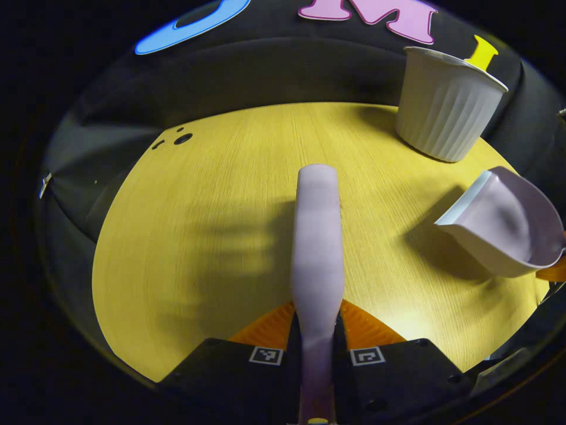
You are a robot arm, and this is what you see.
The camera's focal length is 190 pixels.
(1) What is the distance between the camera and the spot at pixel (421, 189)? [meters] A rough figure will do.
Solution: 0.23
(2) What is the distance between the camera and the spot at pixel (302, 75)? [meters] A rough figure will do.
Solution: 0.35
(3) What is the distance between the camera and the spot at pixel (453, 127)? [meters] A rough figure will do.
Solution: 0.19
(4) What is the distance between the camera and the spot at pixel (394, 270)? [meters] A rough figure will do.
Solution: 0.17
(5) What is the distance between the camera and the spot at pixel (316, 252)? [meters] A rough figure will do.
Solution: 0.12
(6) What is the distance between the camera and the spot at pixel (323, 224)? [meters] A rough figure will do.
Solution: 0.13
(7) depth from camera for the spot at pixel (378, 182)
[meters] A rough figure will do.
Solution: 0.25
